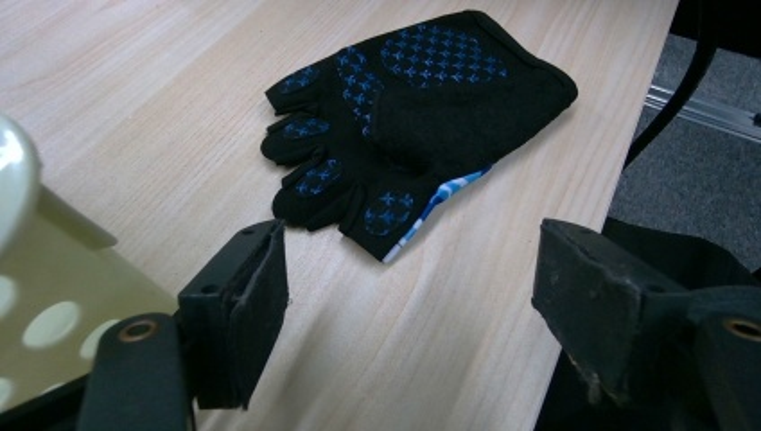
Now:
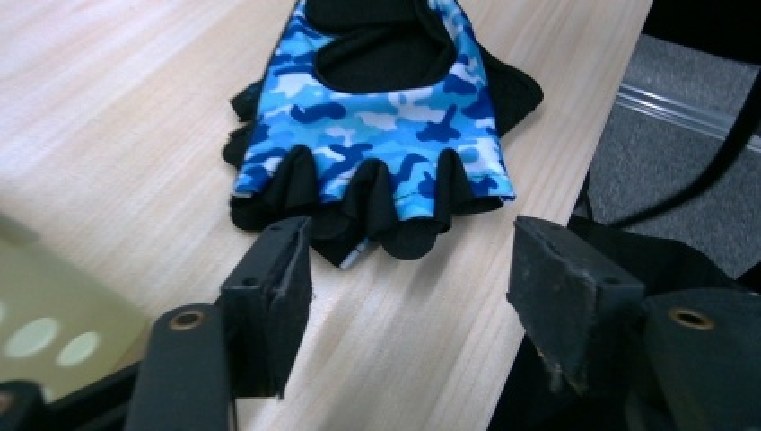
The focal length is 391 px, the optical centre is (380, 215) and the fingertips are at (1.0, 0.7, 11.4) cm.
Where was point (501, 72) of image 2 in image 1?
[537, 67]
